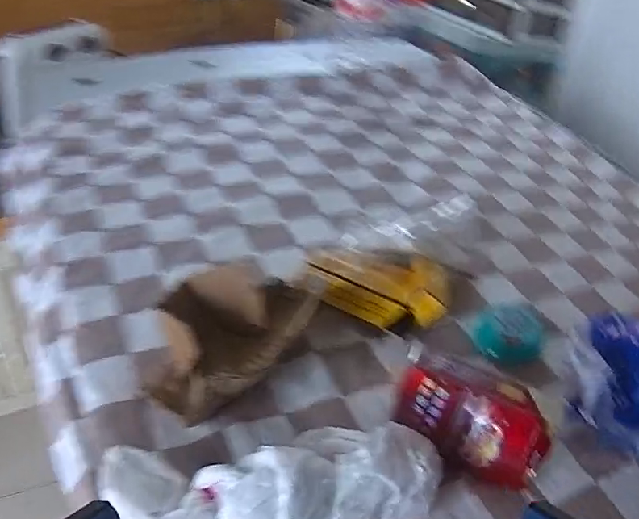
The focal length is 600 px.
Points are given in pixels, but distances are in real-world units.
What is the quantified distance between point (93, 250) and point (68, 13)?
1.145m

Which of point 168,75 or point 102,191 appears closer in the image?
point 102,191

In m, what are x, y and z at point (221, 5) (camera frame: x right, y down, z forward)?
(-0.255, -0.687, 1.497)

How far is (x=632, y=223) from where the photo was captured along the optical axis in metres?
0.599

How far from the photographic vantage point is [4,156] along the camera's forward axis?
64.8cm

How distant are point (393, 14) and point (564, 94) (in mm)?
472

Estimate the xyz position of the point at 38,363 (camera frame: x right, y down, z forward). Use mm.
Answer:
(-195, 66, 380)

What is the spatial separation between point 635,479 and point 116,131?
23.56 inches

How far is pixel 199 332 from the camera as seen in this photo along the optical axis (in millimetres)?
348

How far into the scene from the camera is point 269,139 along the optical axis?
25.60 inches

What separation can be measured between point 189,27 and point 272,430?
1.405 metres

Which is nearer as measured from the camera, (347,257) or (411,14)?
(347,257)

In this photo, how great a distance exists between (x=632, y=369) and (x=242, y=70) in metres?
0.707

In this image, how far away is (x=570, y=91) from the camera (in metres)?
1.406

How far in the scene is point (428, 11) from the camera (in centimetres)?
142.8

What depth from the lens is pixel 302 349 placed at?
38.4cm

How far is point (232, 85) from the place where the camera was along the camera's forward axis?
74.8 centimetres

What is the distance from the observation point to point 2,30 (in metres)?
1.252

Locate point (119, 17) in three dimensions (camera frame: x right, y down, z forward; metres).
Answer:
(-0.496, -0.631, 1.386)

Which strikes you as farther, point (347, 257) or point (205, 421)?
point (347, 257)

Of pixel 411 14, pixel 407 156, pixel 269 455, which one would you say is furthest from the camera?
pixel 411 14

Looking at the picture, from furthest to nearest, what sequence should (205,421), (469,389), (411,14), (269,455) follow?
1. (411,14)
2. (205,421)
3. (469,389)
4. (269,455)

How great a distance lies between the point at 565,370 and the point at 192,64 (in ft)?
2.352
